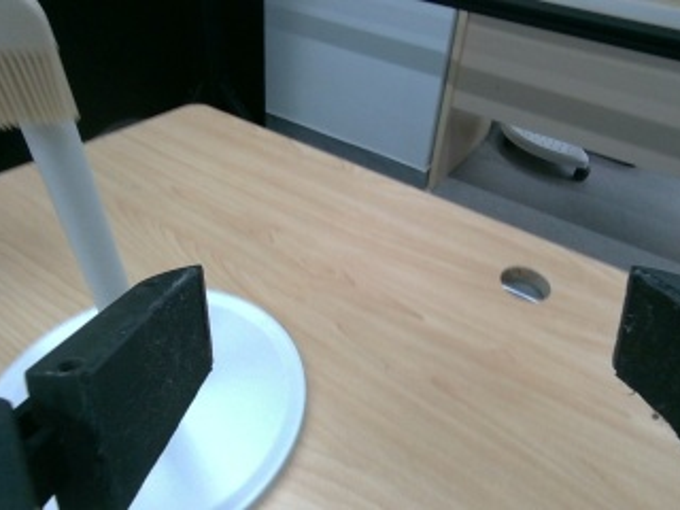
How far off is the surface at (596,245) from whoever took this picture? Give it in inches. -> 58.7 inches
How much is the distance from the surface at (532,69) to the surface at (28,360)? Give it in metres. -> 1.378 metres
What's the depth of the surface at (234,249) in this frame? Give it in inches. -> 18.2 inches
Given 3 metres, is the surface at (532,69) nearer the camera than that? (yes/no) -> yes
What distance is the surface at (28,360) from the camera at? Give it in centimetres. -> 34.2 centimetres
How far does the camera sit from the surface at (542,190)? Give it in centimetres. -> 174.5 centimetres
